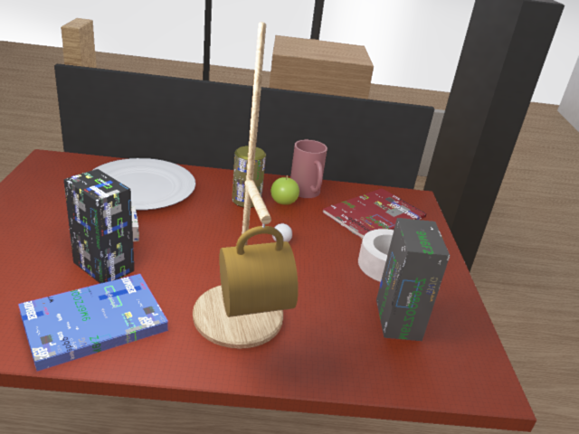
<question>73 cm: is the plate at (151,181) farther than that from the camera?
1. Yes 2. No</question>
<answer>1. Yes</answer>
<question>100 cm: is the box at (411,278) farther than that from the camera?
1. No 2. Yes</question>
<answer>1. No</answer>
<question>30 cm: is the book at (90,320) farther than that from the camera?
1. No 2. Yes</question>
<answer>2. Yes</answer>
